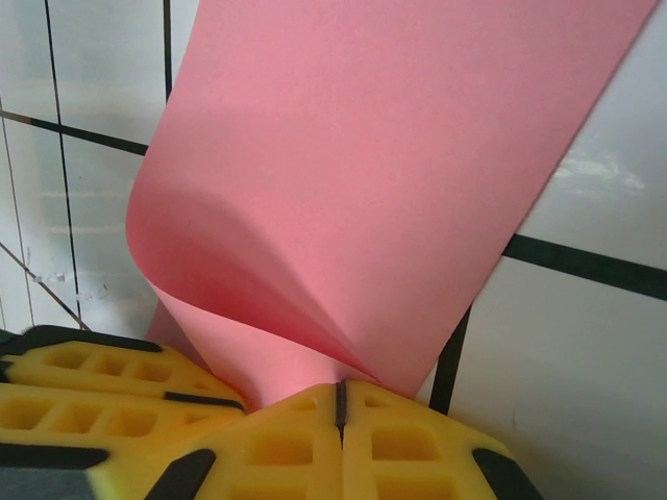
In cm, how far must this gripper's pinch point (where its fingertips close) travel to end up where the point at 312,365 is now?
1.2

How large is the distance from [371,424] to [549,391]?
3.0cm

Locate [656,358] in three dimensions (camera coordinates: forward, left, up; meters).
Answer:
(0.056, -0.044, -0.014)

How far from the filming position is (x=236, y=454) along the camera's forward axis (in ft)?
0.21

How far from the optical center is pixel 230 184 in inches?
4.38

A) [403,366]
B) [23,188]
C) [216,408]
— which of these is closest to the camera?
[403,366]

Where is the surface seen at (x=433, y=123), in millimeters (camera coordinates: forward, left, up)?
(71, -17, 23)

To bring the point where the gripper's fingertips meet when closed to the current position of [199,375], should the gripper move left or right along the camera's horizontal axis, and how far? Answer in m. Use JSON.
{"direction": "left", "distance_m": 0.042}

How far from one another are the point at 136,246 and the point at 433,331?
10.8 cm

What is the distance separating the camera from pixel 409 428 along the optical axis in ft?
0.23

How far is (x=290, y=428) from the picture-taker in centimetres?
7.1

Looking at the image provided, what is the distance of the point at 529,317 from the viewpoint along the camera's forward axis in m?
0.07

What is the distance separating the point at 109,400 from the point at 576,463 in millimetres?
103

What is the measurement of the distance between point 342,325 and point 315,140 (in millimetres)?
41

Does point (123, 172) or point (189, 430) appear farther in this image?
point (123, 172)

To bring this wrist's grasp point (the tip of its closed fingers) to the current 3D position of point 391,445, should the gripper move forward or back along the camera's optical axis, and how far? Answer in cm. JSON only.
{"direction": "back", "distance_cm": 2.1}

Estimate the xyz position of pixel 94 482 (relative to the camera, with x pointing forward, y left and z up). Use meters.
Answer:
(0.084, 0.049, -0.047)

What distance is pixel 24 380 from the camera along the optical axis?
104 millimetres

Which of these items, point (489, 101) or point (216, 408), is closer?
point (489, 101)

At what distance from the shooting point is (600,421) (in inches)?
2.44

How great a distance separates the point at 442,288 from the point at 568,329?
0.070 ft

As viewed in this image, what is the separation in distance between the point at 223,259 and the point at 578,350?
0.296ft

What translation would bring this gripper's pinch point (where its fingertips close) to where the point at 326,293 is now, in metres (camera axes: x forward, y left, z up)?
(0.002, 0.004, 0.025)

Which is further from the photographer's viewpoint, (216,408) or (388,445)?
(216,408)

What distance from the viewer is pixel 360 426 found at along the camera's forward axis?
70 mm

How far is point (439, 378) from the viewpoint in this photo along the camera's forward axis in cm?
7.9

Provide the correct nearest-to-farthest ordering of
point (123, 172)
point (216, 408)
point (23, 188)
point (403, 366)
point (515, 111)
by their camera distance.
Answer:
1. point (515, 111)
2. point (403, 366)
3. point (216, 408)
4. point (123, 172)
5. point (23, 188)
